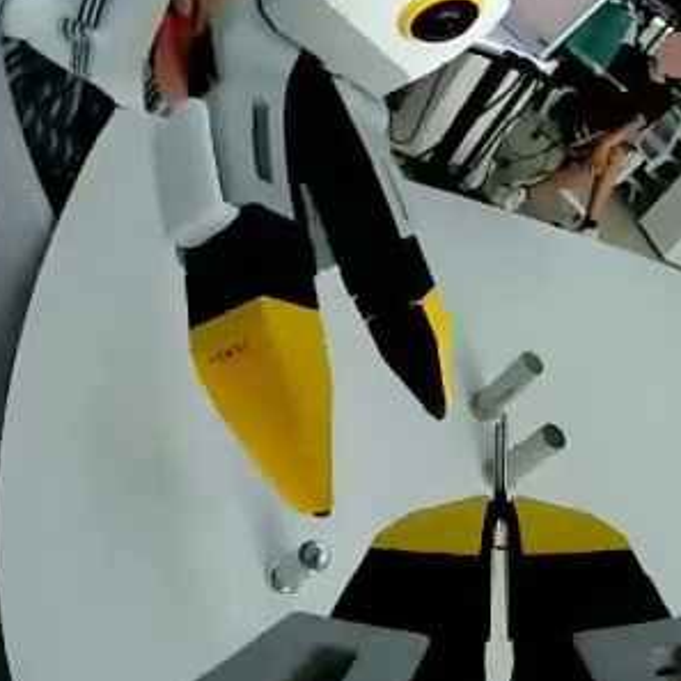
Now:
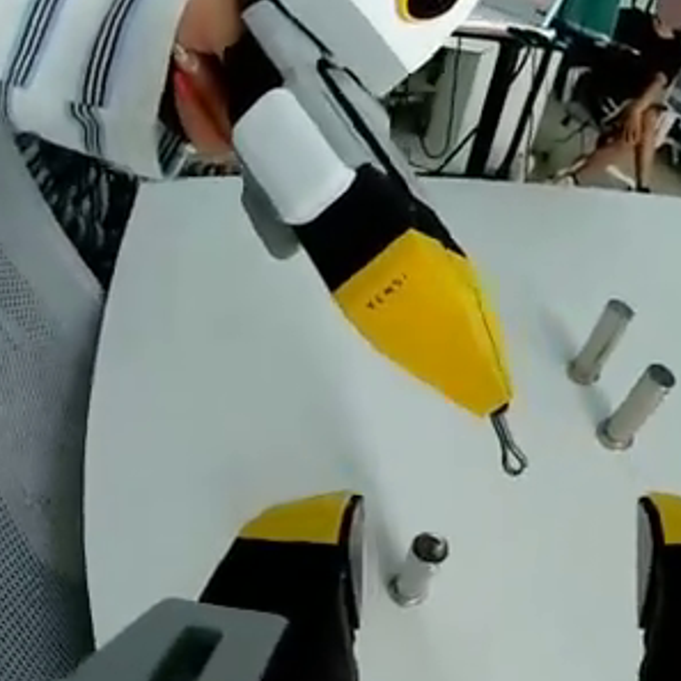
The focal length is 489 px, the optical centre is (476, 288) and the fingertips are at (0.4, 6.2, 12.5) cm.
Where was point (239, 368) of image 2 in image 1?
[167, 334]
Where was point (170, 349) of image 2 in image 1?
[107, 299]
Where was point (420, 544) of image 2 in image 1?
[306, 550]
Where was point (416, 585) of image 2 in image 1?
[293, 578]
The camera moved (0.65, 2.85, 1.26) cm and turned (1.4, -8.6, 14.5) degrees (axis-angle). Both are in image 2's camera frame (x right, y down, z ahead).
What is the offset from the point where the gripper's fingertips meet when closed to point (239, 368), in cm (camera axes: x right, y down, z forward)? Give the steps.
Match in image 1: (167, 334)
Lens distortion: too large to triangulate
Depth by eye ≈ 27.0 cm
Right of the camera ≈ -14.4 cm
Down from the camera ≈ 4.8 cm
From the fingertips = (right, down, depth) − fingertips = (-14.4, 4.8, 27.0) − (0.4, 6.2, 12.5) = (-14.8, -1.4, 14.5) cm
Would the fingertips close on that exact spot? no
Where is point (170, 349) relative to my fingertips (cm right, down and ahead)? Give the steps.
Match in image 1: (107, 299)
Lens distortion: too large to triangulate
Depth by eye ≈ 26.2 cm
Right of the camera ≈ -19.2 cm
Down from the camera ≈ 3.8 cm
From the fingertips = (right, down, depth) − fingertips = (-19.2, 3.8, 26.2) − (0.4, 6.2, 12.5) = (-19.6, -2.4, 13.7) cm
Would the fingertips close on that exact spot? no
